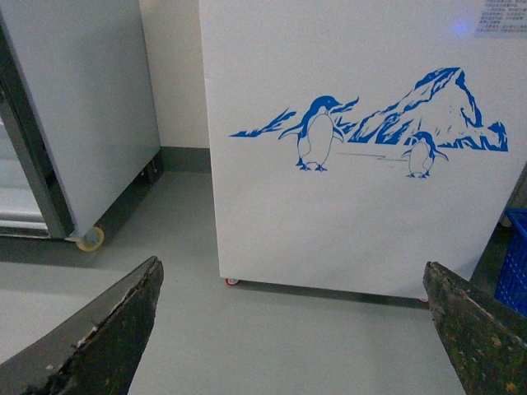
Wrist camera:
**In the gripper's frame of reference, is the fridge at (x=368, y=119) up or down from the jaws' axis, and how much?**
2.6 inches down

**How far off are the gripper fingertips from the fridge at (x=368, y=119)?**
16.9 inches

